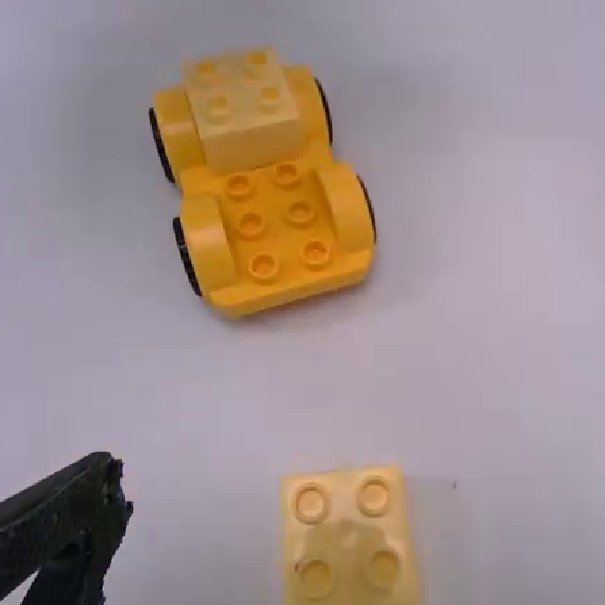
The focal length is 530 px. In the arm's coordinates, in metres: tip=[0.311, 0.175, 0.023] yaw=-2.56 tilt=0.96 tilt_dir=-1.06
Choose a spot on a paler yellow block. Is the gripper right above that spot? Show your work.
Paler yellow block: pixel (345, 538)
Where the gripper would land: (364, 510)
Error right in the image ≈ -0.004 m
Error up in the image ≈ -0.006 m
Image right, in the arm's axes = (cos(yaw), sin(yaw)) = (cos(-2.56), sin(-2.56)) = (-0.836, -0.549)
Image up, in the arm's axes = (-sin(yaw), cos(yaw)) = (0.549, -0.836)
Move = error right × image right + error up × image up = -0.004 × (-0.836, -0.549) + (-0.006) × (0.549, -0.836) = (0.000, 0.007) m
Target = tip + move = (0.311, 0.175) + (0.000, 0.007) = (0.311, 0.182) m
Length of the move = √(0.000² + 0.007²) = 0.007 m
Lined up (within 0.02 m)? 0.007 < 0.02, so yes
